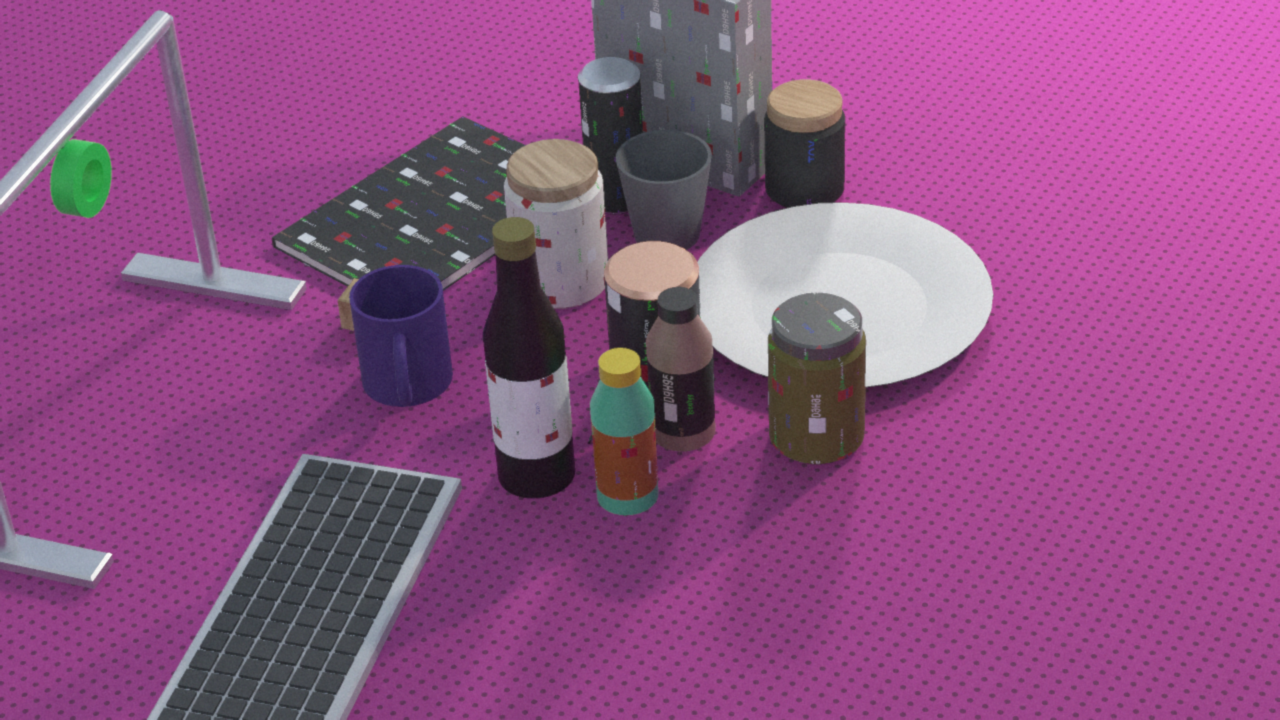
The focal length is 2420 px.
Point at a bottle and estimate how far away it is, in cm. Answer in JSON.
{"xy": [623, 436], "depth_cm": 177.4}
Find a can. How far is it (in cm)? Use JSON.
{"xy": [610, 119], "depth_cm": 206.0}
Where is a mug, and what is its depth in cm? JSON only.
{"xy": [401, 335], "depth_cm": 188.5}
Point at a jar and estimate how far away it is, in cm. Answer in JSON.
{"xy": [561, 216], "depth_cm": 195.9}
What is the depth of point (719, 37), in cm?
204.7
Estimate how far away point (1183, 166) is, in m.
2.146
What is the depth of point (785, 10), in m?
2.384
